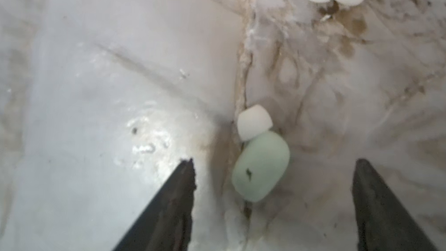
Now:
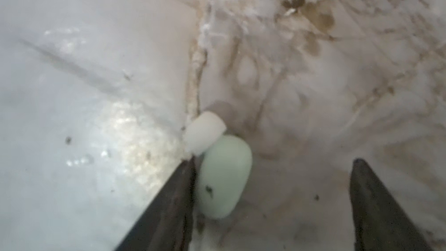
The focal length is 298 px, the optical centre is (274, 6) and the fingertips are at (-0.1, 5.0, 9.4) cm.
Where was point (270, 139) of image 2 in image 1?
[310, 133]
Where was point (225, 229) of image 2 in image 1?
[270, 215]
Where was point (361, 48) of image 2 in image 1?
[392, 50]
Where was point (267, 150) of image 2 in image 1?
[307, 143]
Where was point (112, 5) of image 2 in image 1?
[171, 13]
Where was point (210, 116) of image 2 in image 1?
[258, 110]
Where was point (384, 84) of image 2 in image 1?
[415, 84]
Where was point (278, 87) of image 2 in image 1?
[316, 86]
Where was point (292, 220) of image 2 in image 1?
[332, 209]
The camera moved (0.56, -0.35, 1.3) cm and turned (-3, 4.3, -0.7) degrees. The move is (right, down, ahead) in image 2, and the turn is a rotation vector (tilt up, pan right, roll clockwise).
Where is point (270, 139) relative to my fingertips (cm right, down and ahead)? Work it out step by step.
Same point in image 1: (310, 133)
Lens distortion: small
With the camera's turn undone = (310, 133) rotated by (3, -4.3, 0.7) degrees = (286, 115)
Parallax in y = 115 - 139 = -24 px
Pixels from centre = 115 - 6 = 109 px
Depth = (focal length · move down - pixels from centre · move ahead) / parallax = (298 · (-0.35) - 109 · 1.3) / (-24) = (-104.3 - 141.7) / (-24) = -246 / (-24) = 10.2 cm
Right of the camera ≈ -0.1 cm
Down from the camera ≈ 4.3 cm
Offset = (right, down, depth) - fingertips = (-0.1, 4.3, 10.2) - (-0.1, 5.0, 9.4) = (0.0, -0.7, 0.8) cm
If I closed now, would that point be between the fingertips? maybe
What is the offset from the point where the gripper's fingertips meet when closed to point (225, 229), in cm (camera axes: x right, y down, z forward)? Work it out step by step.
Same point in image 1: (270, 215)
Lens distortion: small
With the camera's turn undone = (270, 215) rotated by (3, -4.3, 0.7) degrees = (246, 193)
Parallax in y = 193 - 229 = -36 px
Pixels from centre = 193 - 6 = 187 px
Depth = (focal length · move down - pixels from centre · move ahead) / parallax = (298 · (-0.35) - 187 · 1.3) / (-36) = (-104.3 - 243.1) / (-36) = -347.4 / (-36) = 9.6 cm
Right of the camera ≈ -1.6 cm
Down from the camera ≈ 6.8 cm
Offset = (right, down, depth) - fingertips = (-1.6, 6.8, 9.6) - (-0.1, 5.0, 9.4) = (-1.5, 1.8, 0.2) cm
If I closed now, would that point be between the fingertips? maybe
